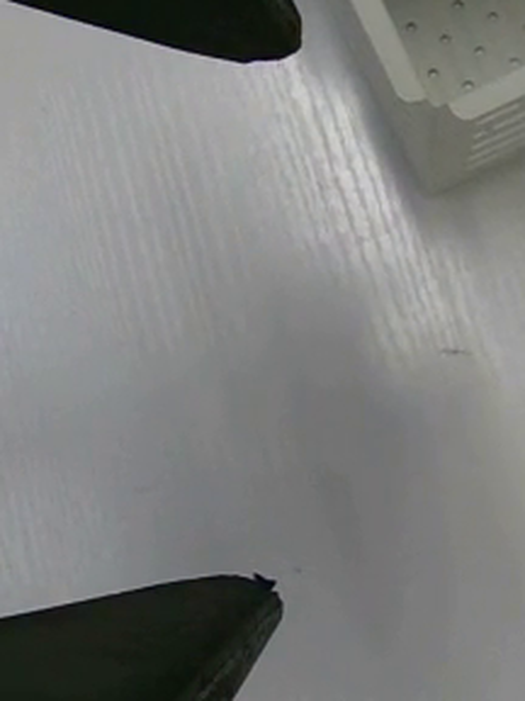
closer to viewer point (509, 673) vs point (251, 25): point (251, 25)
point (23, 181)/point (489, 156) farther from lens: point (23, 181)
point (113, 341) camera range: 325 mm
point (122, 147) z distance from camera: 327 mm
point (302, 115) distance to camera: 318 mm
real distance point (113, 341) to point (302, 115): 98 mm
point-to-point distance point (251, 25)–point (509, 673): 234 mm
